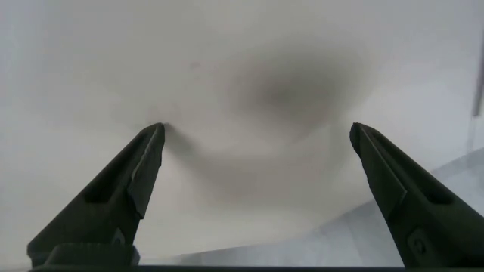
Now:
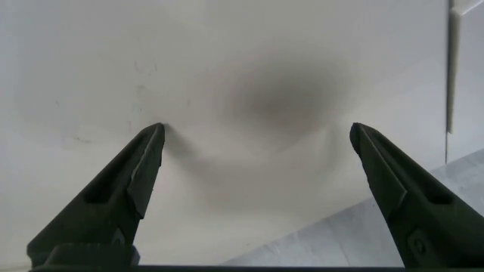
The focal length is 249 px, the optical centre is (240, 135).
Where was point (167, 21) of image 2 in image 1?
out of view
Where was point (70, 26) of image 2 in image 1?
out of view
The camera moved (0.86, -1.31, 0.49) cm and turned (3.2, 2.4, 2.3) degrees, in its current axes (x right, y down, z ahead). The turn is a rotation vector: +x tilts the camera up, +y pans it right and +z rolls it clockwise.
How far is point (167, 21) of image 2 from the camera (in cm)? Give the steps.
Same point in image 1: out of view, so can't triangulate
Depth by eye: about 10.0 cm
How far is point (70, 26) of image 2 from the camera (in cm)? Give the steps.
Same point in image 1: out of view, so can't triangulate
Depth by eye: about 9.0 cm
